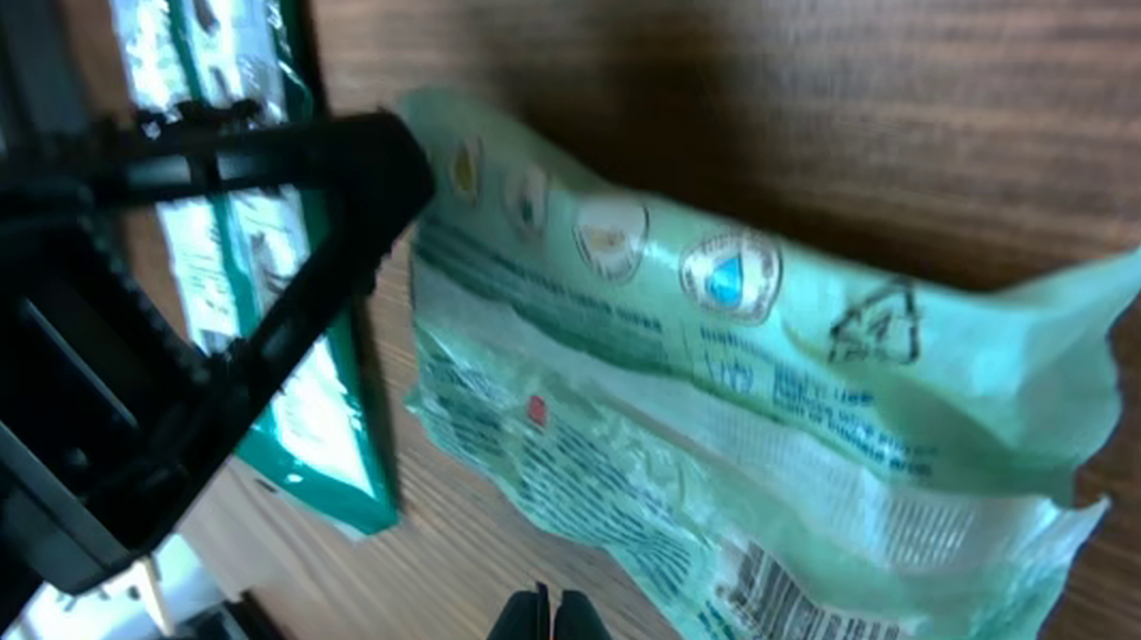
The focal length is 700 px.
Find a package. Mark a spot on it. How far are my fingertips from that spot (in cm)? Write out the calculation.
Where the fingertips would meet: at (548, 623), depth ~ 9.5 cm
Package: at (793, 422), depth ~ 8.2 cm
Forward = object depth - fingertip depth = 8.2 - 9.5 = -1.3 cm
Right of the fingertips ~ 2.9 cm
Down from the fingertips ~ -2.8 cm
Straight-line distance = sqrt(forward**2 + right**2 + down**2) = sqrt((-1.3)**2 + 2.9**2 + (-2.8)**2) = 4.2 cm
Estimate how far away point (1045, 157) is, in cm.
8.0
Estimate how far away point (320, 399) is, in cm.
23.9
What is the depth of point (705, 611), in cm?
10.3
